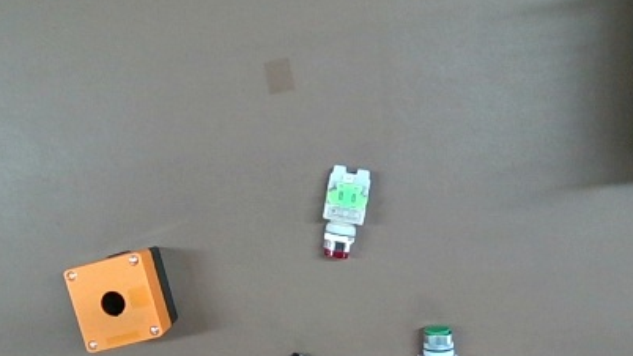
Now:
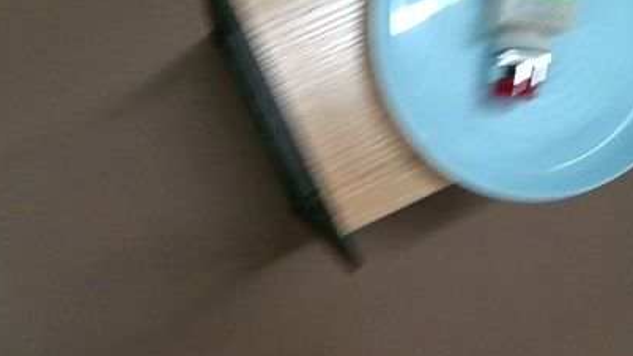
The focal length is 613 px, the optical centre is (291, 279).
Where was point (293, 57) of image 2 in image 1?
out of view
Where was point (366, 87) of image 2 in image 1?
out of view
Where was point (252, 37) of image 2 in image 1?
out of view
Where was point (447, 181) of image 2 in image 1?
out of view
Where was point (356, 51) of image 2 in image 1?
out of view
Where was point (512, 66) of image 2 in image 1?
out of view
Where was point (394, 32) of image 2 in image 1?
out of view
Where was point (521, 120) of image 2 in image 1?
out of view
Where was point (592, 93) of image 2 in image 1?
out of view
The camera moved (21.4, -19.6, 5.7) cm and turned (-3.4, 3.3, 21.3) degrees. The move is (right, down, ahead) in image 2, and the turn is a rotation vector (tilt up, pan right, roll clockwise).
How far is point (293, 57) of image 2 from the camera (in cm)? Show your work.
In image 1: out of view, so can't triangulate
Depth by eye ≈ 33.1 cm
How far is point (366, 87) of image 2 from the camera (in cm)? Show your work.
In image 1: out of view, so can't triangulate
Depth by eye ≈ 33.8 cm
